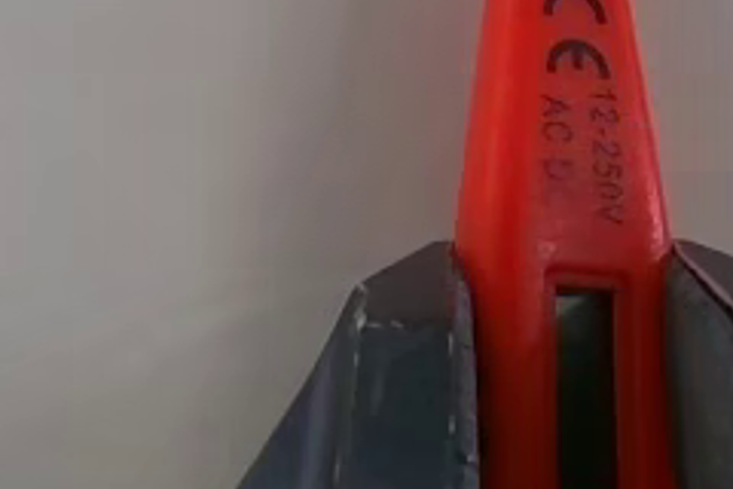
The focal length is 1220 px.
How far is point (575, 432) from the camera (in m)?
0.086
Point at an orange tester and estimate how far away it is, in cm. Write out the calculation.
Location: (563, 255)
Opposite edges: (459, 265), (664, 257)
Size in the image = sqrt((664 - 459)^2 + (265 - 257)^2) = 205 px
Real size ≈ 1.5 cm
Depth = focal length * real size / size in the image = 1220 * 1.5 / 205 = 8.9 cm
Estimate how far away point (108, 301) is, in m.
0.098
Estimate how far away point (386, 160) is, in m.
0.105
